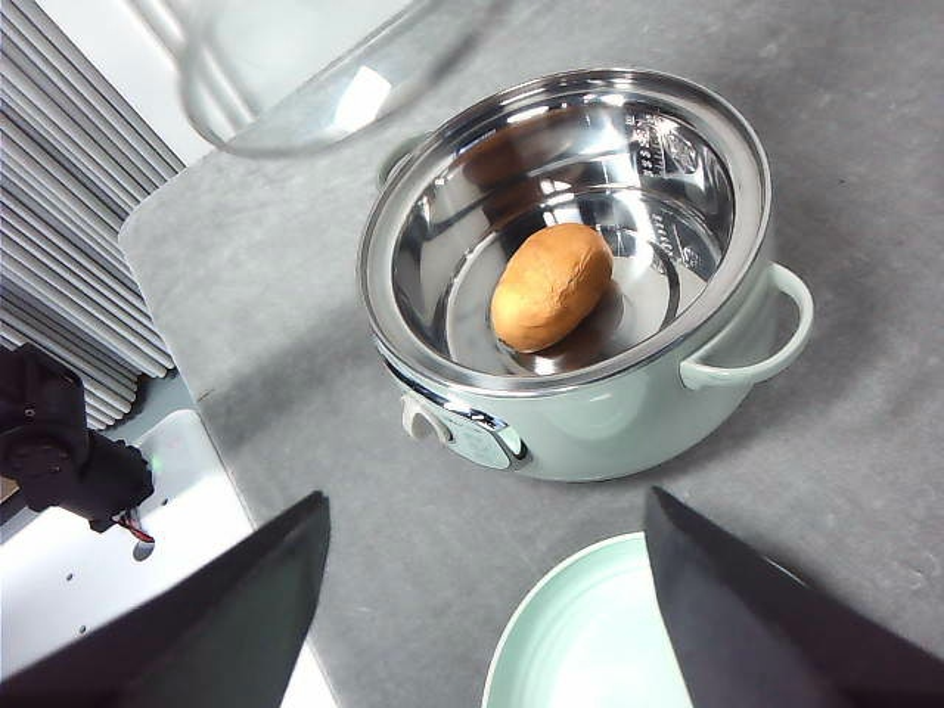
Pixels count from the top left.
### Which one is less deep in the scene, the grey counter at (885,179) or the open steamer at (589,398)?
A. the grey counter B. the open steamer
B. the open steamer

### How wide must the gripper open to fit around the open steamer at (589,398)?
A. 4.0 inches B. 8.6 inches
B. 8.6 inches

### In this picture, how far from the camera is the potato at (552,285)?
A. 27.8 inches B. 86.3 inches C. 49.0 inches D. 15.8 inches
D. 15.8 inches

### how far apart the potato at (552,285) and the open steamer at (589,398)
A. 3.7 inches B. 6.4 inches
A. 3.7 inches

